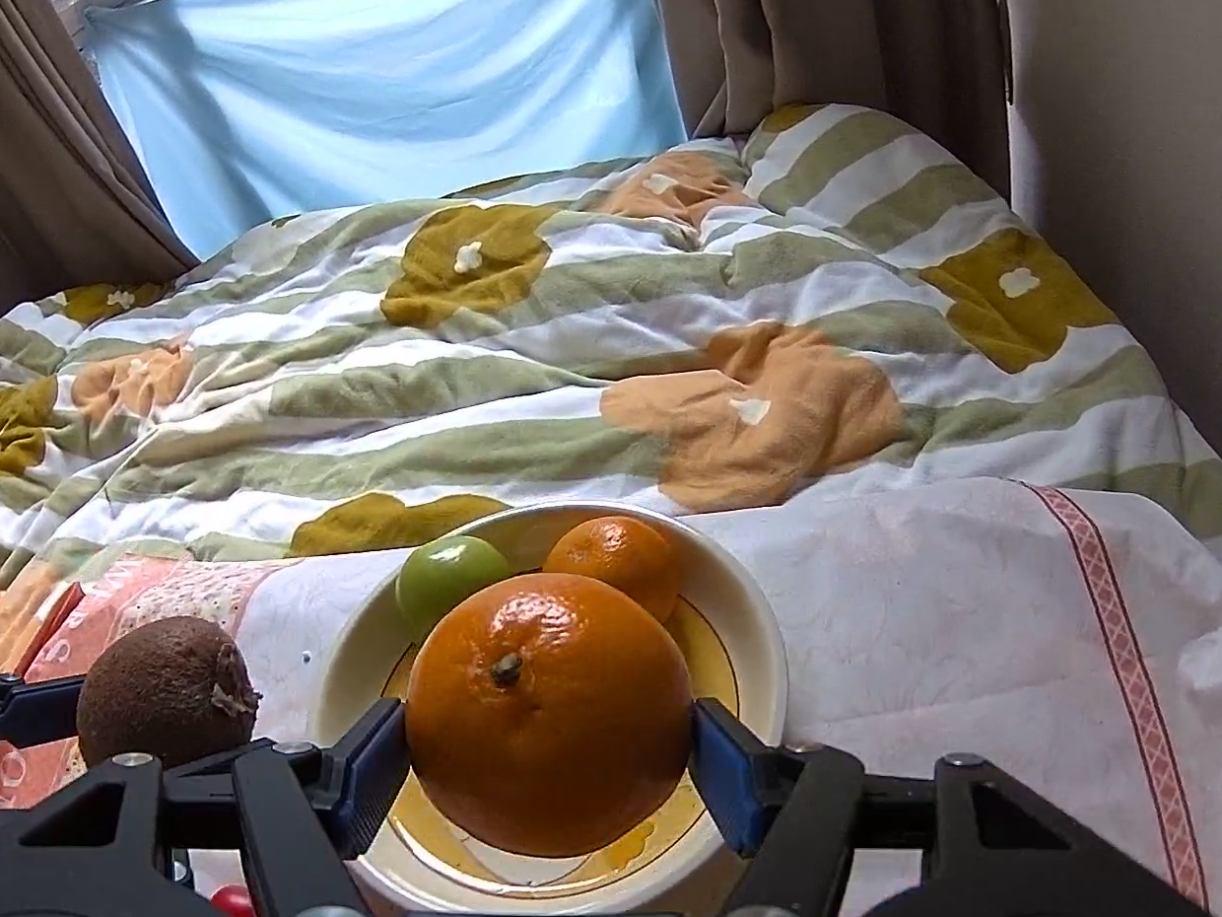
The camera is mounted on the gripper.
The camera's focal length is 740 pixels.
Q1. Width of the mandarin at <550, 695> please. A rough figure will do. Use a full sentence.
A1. To grasp the mandarin at <550, 695>, the gripper must open about 5 centimetres.

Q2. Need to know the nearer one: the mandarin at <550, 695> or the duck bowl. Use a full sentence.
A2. Comparing how far the mandarin at <550, 695> and the duck bowl are from the camera, the nearer is the mandarin.

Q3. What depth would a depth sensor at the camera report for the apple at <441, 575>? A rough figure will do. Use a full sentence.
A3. In this image, the depth of the apple at <441, 575> is roughly 32 centimetres.

